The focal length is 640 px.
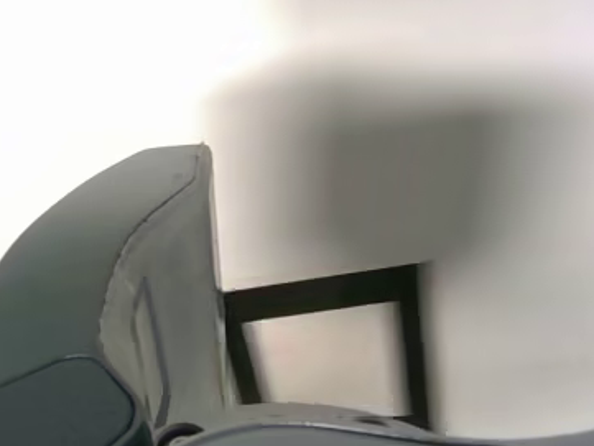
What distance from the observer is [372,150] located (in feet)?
0.832

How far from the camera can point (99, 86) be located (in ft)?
0.766

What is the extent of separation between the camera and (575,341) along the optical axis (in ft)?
1.004

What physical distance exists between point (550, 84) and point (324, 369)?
0.512 ft

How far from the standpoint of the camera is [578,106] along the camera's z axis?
24.9 centimetres

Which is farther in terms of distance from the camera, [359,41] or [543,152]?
[543,152]

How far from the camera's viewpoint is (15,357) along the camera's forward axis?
0.072 meters

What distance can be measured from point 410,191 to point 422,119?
30 millimetres

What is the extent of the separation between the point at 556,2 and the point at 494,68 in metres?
0.028

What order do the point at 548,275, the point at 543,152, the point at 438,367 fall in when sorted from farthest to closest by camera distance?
the point at 438,367 > the point at 548,275 > the point at 543,152

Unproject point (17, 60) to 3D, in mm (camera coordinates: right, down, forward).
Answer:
(-104, -61, 226)

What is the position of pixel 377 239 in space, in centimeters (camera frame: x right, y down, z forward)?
(3.2, 0.7, 27.4)

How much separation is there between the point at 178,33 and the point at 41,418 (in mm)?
184

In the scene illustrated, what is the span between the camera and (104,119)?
9.44 inches

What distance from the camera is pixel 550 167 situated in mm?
261

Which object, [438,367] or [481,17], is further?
[438,367]

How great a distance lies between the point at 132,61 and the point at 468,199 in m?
0.142

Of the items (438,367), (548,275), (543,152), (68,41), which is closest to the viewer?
(68,41)

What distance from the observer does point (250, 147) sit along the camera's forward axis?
0.250 m

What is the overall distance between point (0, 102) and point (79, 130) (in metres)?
0.032

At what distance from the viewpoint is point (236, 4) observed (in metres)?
0.222

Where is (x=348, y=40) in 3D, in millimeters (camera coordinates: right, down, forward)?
(17, -65, 231)
